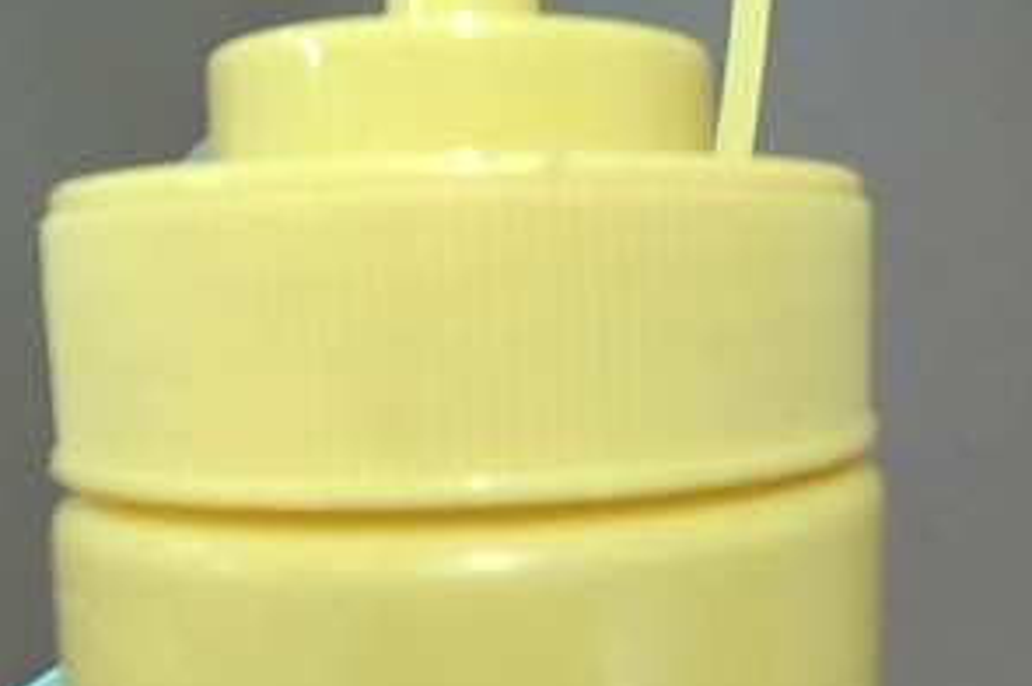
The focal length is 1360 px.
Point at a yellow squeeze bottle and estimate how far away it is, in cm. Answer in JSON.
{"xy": [474, 509], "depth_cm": 8.0}
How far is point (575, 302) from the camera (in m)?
0.080
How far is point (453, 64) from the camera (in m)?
0.089
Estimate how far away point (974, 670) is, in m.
0.393
